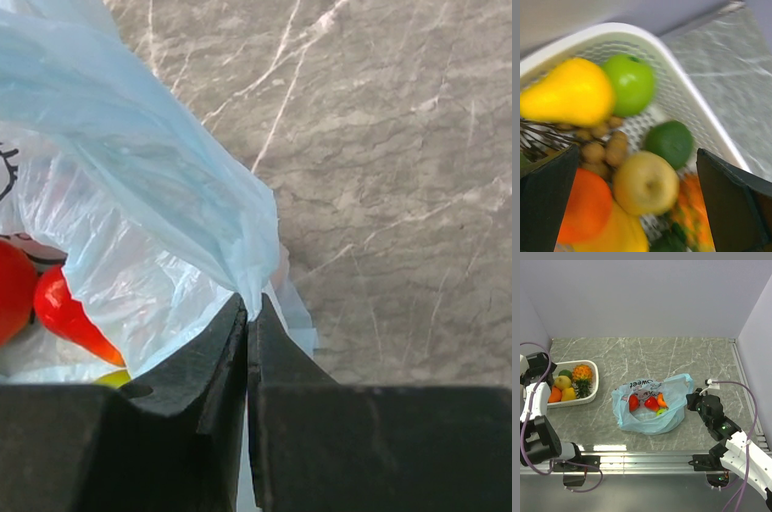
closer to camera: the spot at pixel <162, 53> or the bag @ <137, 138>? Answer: bag @ <137, 138>
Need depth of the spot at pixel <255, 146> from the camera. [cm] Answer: 32.7
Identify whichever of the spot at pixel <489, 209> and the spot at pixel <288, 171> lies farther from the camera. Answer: spot at pixel <288, 171>
